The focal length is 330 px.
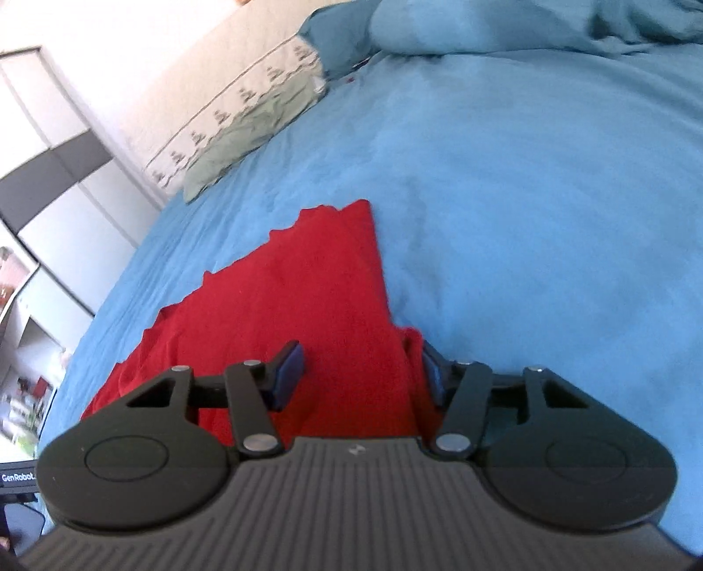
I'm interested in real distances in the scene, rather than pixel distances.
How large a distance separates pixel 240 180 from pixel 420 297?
696mm

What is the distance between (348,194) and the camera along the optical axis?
0.295 m

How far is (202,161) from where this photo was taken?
1040 mm

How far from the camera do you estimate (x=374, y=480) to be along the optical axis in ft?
0.158

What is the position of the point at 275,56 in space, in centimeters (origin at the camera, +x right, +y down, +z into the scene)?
(-34.3, -92.5, 111.8)

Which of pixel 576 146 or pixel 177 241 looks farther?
pixel 177 241

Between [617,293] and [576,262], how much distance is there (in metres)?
0.025

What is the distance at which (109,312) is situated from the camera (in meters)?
0.687

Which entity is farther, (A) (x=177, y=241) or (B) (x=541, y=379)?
(A) (x=177, y=241)

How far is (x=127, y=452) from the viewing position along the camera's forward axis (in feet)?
0.147

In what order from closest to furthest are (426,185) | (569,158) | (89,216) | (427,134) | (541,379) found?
(541,379) → (569,158) → (426,185) → (427,134) → (89,216)

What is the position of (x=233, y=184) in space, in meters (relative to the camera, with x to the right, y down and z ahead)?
(-0.306, -0.229, 0.749)

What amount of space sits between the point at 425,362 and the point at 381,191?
6.96 inches

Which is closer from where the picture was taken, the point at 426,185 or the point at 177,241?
the point at 426,185

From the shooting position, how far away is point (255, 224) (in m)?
0.406

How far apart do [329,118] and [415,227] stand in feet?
1.668

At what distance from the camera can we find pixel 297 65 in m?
1.138

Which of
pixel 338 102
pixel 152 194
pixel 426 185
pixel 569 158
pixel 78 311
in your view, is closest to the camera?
pixel 569 158

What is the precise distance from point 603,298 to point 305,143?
0.570 meters

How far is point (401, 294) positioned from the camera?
17.1 cm

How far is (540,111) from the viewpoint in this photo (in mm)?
194

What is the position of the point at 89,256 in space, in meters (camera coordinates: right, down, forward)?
(-1.104, -0.083, 1.018)

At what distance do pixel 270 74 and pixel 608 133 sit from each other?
137.2 centimetres
